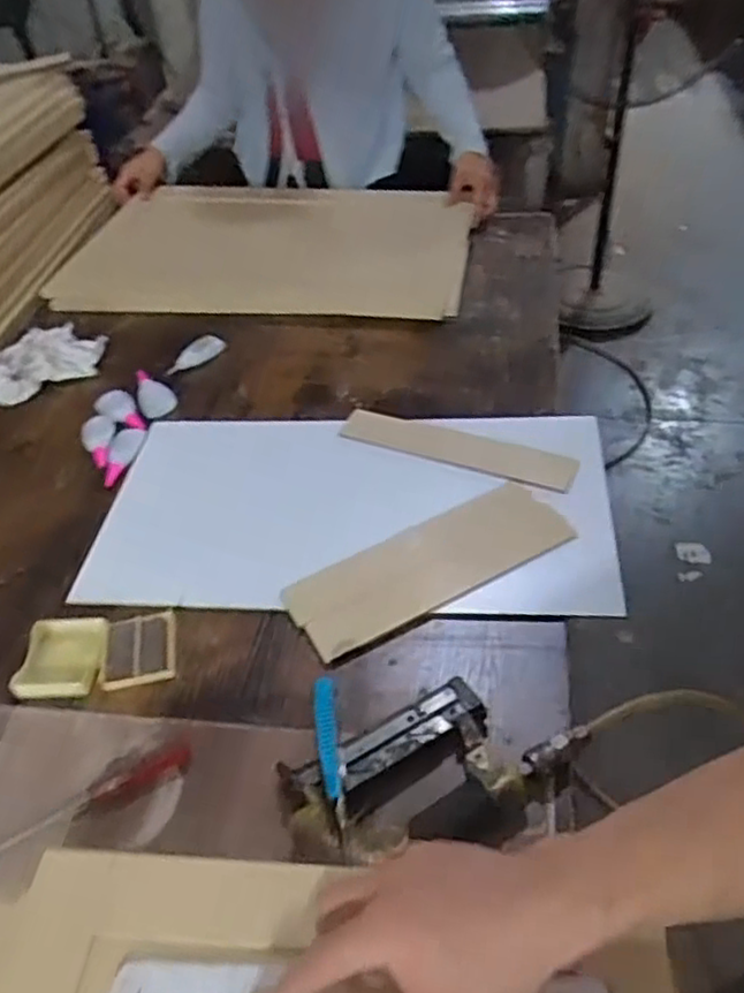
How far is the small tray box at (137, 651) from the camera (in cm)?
74.7
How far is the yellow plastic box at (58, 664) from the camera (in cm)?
74.7
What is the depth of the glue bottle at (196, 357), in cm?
111.2
